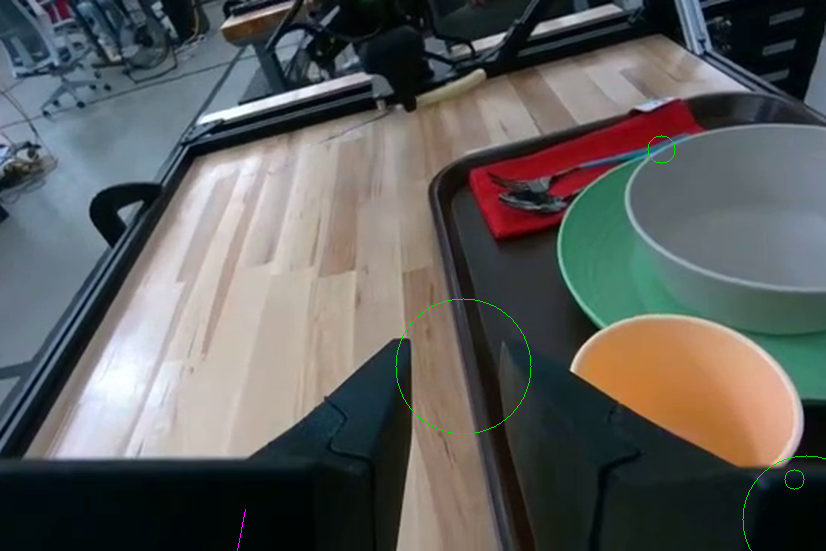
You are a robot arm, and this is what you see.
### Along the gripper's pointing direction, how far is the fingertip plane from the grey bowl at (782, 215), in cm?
26.1 centimeters

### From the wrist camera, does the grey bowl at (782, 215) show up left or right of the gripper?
right

